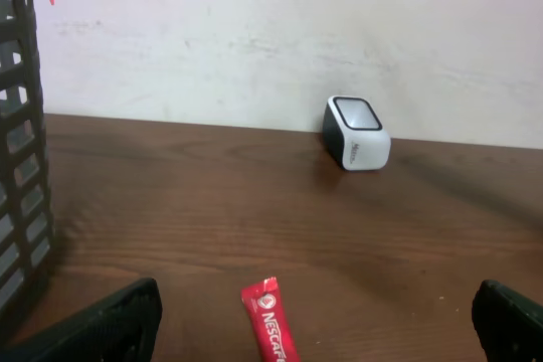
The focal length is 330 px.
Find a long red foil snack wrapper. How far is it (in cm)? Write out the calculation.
Position in the image: (259, 296)
Edges: (253, 328), (285, 319)
Size in pixels = sqrt((285 - 253)**2 + (328 - 319)**2) = 33 px
Real size ~ 2.7 cm
Depth = focal length * real size / size in pixels = 330 * 2.7 / 33 = 27.0 cm
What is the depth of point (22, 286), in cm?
22.0
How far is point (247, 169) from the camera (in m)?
0.485
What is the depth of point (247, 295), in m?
0.289
